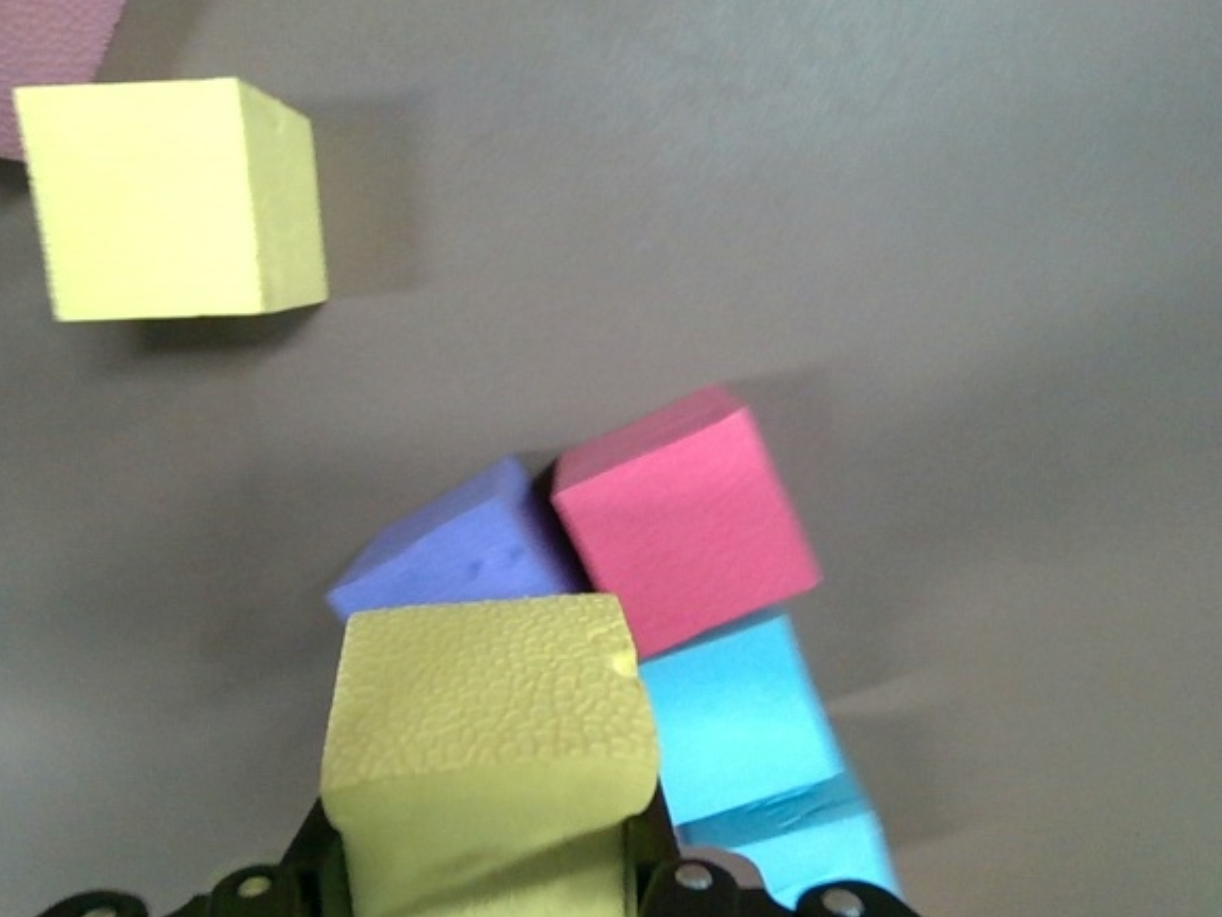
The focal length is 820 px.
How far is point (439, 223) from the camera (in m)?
0.28
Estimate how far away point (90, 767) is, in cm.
34.1
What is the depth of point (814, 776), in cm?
25.5
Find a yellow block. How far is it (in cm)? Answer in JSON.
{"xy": [174, 189], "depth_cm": 21.4}
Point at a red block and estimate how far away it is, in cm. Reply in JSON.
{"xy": [674, 507], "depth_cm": 23.7}
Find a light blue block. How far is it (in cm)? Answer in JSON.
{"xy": [744, 731], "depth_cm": 25.4}
